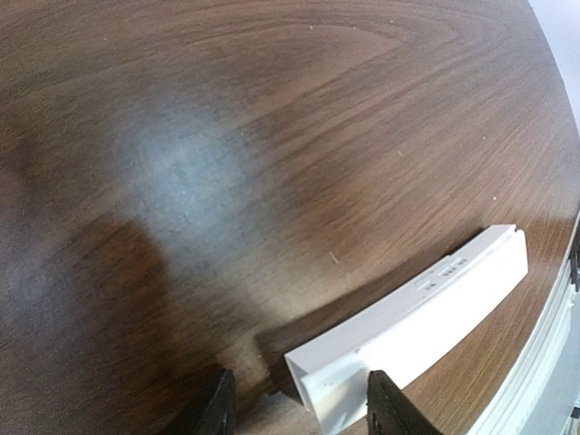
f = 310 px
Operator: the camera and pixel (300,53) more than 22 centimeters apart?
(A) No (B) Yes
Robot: (A)
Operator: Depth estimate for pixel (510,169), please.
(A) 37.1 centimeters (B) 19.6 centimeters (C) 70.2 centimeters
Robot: (B)
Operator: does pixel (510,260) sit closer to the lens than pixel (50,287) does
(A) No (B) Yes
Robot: (A)
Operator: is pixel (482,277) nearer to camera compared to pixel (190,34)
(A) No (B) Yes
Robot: (A)
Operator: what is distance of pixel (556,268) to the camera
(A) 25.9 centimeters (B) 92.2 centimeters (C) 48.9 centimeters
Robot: (A)
